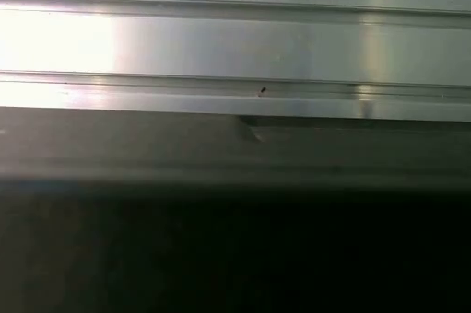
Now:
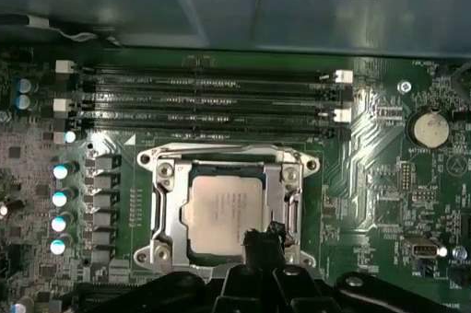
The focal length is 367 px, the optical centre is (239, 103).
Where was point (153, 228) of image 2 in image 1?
out of view
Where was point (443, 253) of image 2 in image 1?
out of view
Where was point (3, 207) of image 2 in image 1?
out of view
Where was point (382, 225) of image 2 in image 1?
out of view
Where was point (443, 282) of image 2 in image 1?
out of view
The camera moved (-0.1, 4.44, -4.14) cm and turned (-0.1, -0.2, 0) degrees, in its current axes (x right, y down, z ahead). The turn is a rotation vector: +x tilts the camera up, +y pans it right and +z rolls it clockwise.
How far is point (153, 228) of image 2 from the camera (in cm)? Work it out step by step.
Same point in image 1: out of view, so can't triangulate
Depth by eye ≈ 20.5 cm
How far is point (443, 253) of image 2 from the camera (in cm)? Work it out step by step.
Same point in image 1: out of view, so can't triangulate
Depth by eye ≈ 19.9 cm
